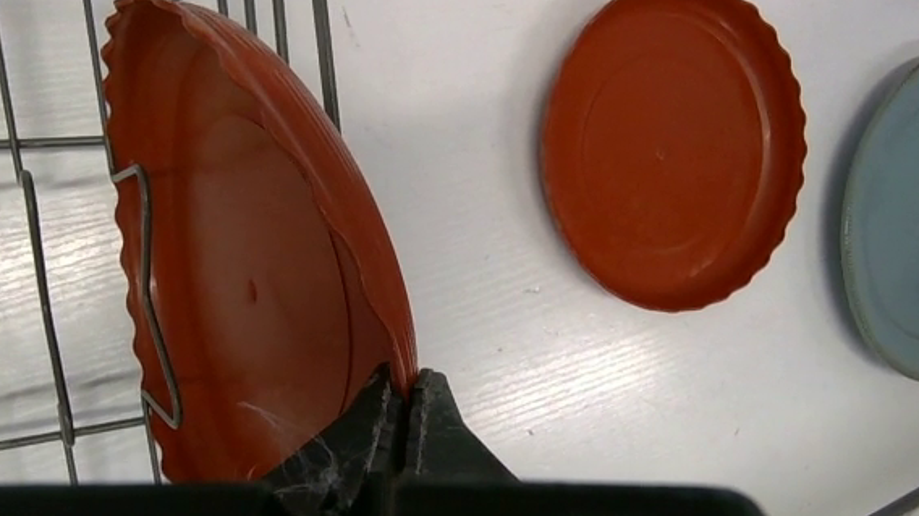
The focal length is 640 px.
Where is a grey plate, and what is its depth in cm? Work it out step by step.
Pixel: (897, 212)
Edge pixels: (897, 88), (897, 369)
Apparent size = 369 − 88 = 281 px
True size ≈ 18.3 cm
Distance = focal length × true size ÷ apparent size = 640 × 18.3 ÷ 281 = 41.7 cm
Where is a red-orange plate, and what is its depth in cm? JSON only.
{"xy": [673, 126], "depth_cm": 34.9}
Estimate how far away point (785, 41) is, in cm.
37.3
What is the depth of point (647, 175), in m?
0.35
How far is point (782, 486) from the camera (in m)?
0.42
